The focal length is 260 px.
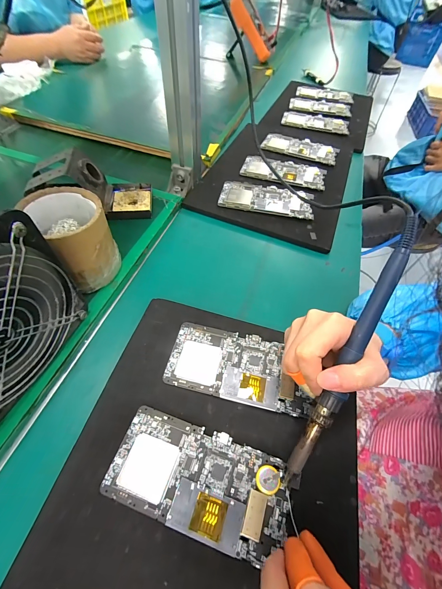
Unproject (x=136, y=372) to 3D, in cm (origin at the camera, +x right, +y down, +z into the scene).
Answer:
(-8.7, 8.0, 27.2)

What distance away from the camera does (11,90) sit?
1.891 ft

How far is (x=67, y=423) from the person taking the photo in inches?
10.08

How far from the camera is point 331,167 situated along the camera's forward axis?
1.676ft

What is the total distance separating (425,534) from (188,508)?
24.7cm

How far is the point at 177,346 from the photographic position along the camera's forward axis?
0.29 m

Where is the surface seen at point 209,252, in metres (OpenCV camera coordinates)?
(-0.018, -0.065, 0.401)

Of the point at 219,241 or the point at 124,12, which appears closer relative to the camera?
the point at 219,241

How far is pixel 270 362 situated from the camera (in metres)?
0.28

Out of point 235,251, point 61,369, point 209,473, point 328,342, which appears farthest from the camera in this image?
point 235,251

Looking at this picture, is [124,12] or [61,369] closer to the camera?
[61,369]

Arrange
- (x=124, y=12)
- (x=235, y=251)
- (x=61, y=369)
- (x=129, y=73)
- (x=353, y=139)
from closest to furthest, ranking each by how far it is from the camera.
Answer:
(x=61, y=369), (x=235, y=251), (x=353, y=139), (x=129, y=73), (x=124, y=12)

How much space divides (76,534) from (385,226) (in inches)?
34.51

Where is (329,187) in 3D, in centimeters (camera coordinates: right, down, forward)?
(19.6, -19.3, 47.3)

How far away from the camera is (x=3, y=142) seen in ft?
1.78

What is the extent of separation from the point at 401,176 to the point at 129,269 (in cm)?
84.3

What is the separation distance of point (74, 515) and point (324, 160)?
0.63 m

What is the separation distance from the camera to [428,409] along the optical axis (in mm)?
357

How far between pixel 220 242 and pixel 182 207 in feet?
0.32

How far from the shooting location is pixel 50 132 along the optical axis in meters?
0.57

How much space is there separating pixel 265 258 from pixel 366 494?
33.3cm

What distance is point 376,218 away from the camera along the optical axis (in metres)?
0.75

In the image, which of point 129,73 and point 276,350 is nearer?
point 276,350
